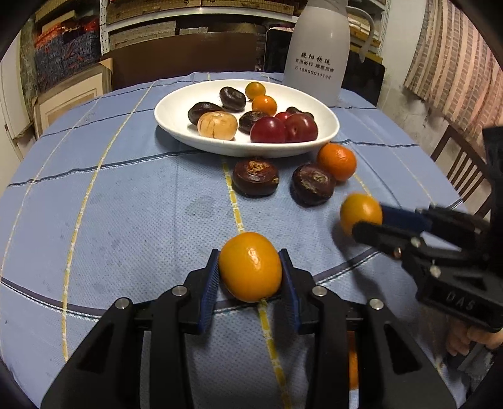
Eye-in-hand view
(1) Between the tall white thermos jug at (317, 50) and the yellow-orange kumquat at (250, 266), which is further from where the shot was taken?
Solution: The tall white thermos jug.
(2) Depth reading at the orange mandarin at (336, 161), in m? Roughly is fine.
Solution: About 0.18 metres.
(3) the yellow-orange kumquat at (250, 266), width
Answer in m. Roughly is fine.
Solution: About 0.03 metres.
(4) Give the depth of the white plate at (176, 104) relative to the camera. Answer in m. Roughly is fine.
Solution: About 0.25 metres.
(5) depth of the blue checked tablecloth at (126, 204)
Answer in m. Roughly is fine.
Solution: About 0.15 metres.
